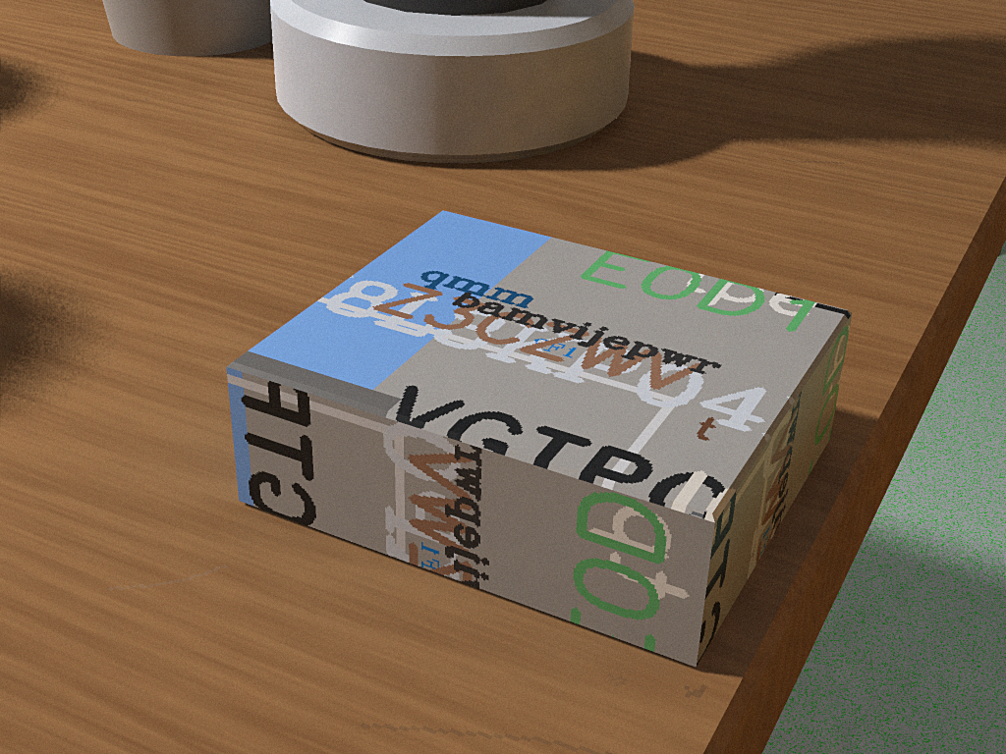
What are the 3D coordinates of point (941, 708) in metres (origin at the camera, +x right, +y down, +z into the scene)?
(0.337, 0.255, 1.060)

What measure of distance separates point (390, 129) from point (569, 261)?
12.2 cm

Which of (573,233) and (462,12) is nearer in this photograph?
(573,233)

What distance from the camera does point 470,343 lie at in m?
0.232

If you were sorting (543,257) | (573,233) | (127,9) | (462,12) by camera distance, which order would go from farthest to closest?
1. (127,9)
2. (462,12)
3. (573,233)
4. (543,257)

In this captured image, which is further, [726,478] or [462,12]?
[462,12]

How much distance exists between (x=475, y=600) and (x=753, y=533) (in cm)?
4.5

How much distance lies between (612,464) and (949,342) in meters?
0.162

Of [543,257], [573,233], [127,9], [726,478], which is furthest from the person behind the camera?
[127,9]

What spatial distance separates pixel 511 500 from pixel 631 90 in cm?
24.3

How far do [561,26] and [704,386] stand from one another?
0.558 ft

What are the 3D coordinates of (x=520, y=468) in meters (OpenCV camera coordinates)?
(0.003, 0.014, 0.205)

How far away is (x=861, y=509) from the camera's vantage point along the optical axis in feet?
0.866

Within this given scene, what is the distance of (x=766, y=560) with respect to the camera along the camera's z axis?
23.0 centimetres

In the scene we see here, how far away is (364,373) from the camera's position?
0.730ft

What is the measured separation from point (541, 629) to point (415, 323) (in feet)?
0.190

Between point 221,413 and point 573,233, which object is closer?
point 221,413

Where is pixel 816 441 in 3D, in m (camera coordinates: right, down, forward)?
(0.056, 0.012, 0.248)

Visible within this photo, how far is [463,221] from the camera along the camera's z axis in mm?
273

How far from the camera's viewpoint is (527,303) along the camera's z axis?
244mm

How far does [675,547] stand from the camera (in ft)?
0.648

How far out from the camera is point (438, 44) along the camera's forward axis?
0.353 m

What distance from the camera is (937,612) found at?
115.5cm
